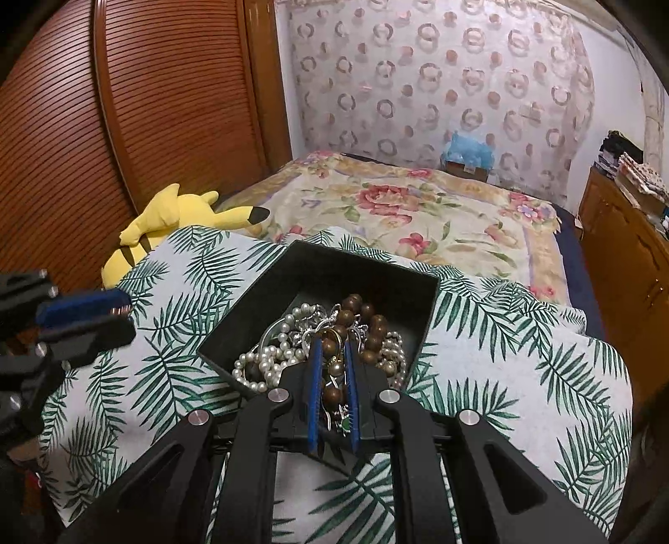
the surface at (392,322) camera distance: 21.2 cm
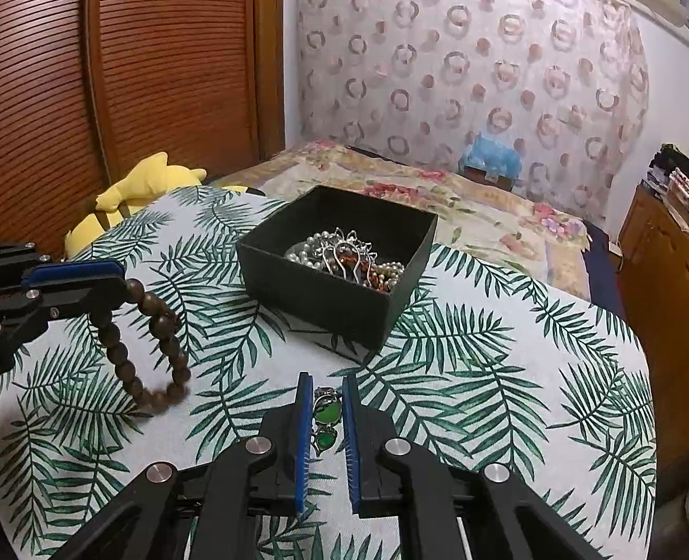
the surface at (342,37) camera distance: 169.5 cm
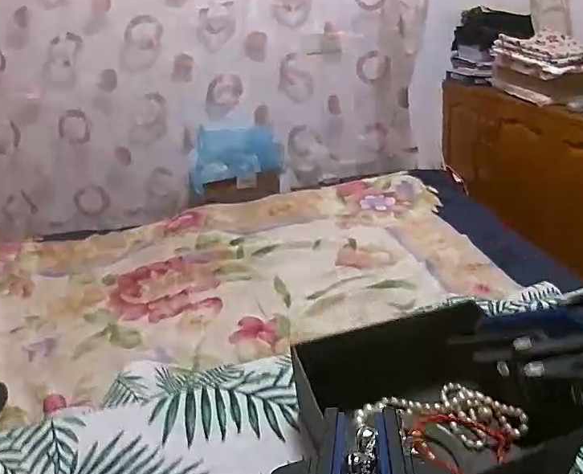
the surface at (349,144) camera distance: 215.4 cm
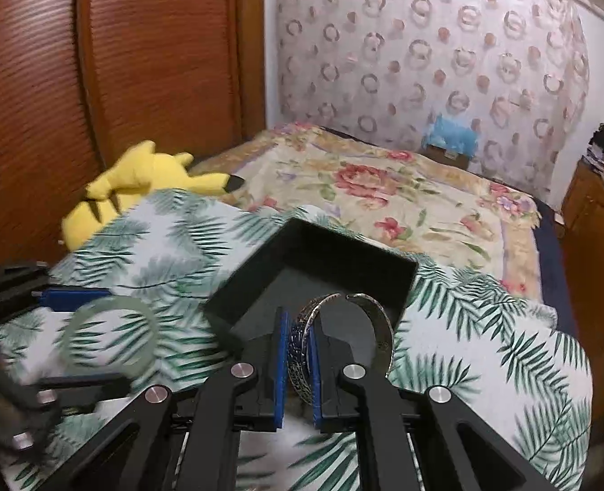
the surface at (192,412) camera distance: 6.4 cm
